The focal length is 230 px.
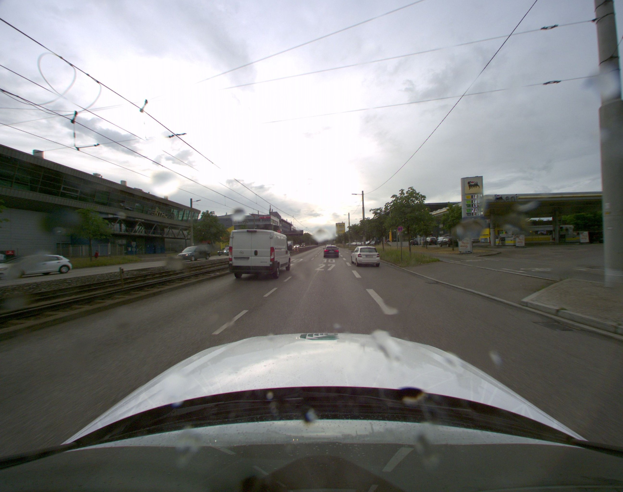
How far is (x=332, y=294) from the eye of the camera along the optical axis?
734cm

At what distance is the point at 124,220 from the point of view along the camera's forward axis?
50.4 m

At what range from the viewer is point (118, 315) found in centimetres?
516

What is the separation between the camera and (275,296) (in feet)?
23.0

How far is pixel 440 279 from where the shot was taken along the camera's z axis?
10347 millimetres

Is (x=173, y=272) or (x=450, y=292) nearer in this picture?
(x=450, y=292)

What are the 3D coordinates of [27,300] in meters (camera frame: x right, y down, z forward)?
(-10.42, 1.98, 8.42)

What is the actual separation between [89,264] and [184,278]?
84.7 feet

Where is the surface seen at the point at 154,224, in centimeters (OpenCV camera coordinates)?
(-4040, -501, 5849)

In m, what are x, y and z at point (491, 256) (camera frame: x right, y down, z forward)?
(13.57, 0.91, 18.05)

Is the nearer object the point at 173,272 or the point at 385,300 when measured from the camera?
the point at 385,300

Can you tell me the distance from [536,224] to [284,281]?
2409 inches

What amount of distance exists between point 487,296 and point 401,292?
2.39 m

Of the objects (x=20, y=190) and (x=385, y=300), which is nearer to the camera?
(x=385, y=300)

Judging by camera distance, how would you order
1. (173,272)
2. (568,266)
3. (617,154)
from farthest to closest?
(173,272) > (568,266) > (617,154)

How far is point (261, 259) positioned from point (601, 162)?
429 inches

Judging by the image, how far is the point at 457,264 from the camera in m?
14.2

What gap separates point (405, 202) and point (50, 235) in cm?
5829

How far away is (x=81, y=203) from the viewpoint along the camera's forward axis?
42464 millimetres

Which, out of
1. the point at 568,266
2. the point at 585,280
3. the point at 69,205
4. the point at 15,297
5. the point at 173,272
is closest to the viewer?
the point at 585,280

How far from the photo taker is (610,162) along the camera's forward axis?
20.4 ft

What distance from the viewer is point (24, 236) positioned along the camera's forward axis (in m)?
37.3

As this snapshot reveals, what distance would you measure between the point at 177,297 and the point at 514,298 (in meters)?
9.62
